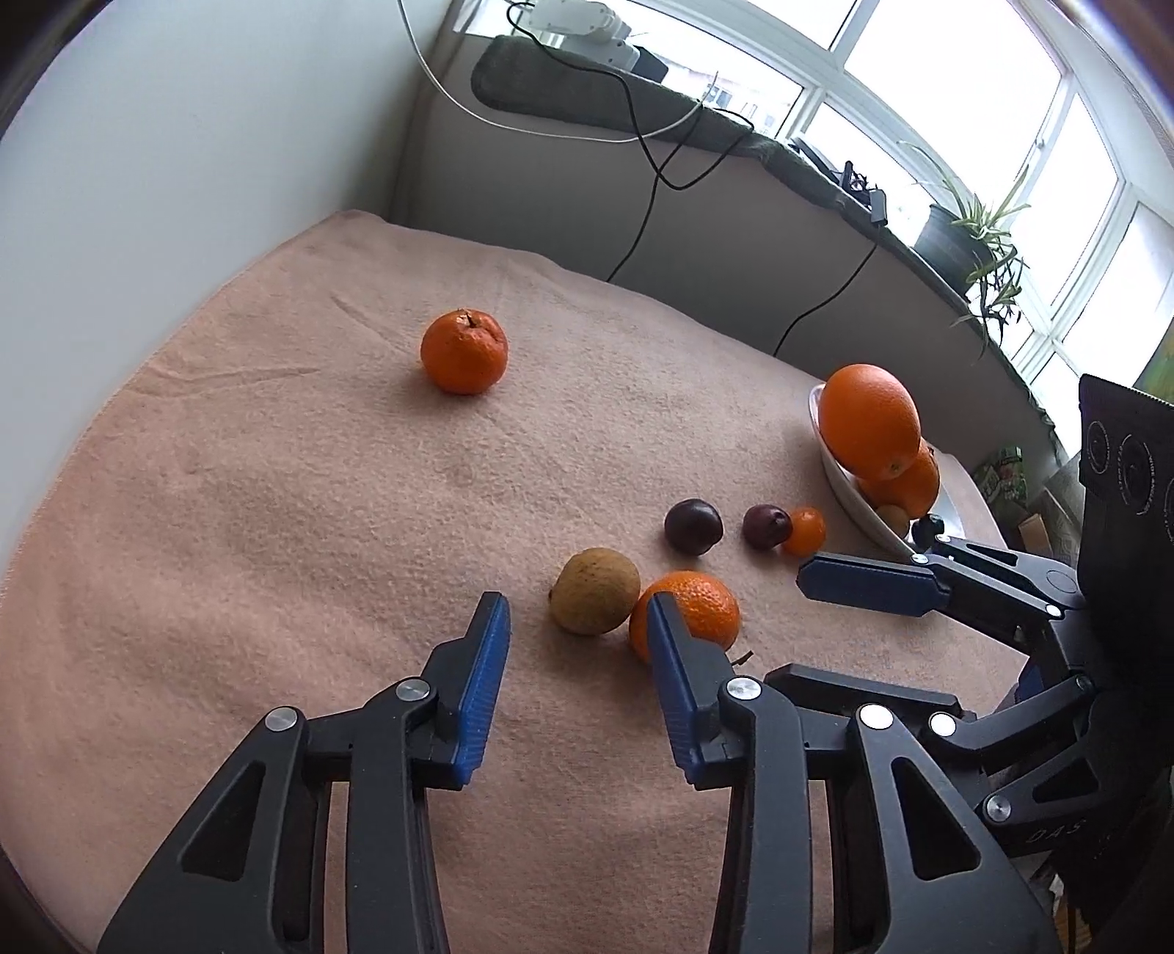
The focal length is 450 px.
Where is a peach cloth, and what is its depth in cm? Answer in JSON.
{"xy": [279, 514], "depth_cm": 13.1}
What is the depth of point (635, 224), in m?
0.43
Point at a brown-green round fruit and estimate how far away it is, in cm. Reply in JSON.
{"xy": [596, 588], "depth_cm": 13.9}
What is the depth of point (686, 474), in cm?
22.7
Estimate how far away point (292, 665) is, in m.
0.10
